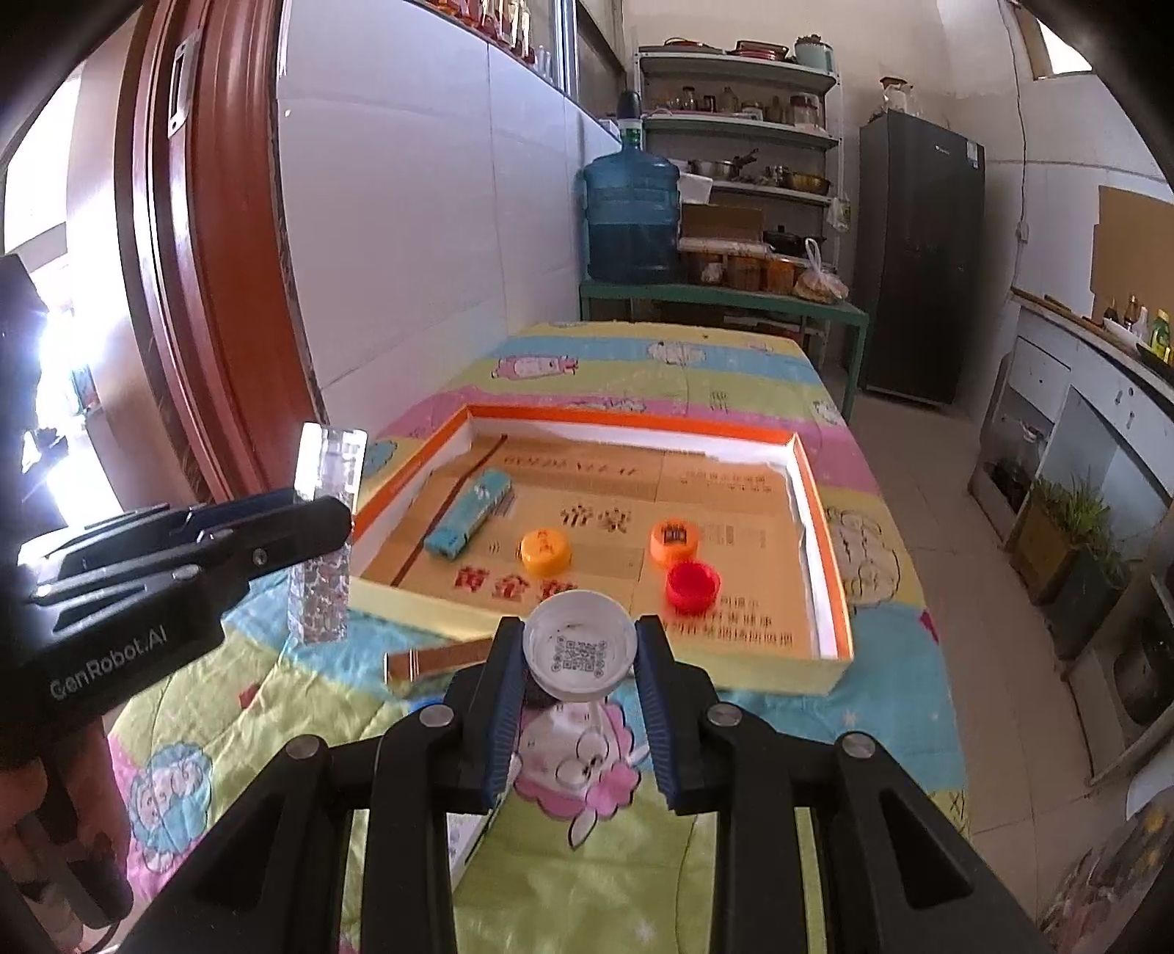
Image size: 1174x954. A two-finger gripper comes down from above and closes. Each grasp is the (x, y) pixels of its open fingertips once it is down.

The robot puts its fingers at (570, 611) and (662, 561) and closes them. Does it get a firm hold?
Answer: No

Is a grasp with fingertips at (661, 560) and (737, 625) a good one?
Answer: No

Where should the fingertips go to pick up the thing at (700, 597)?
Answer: [[647, 586], [734, 602]]

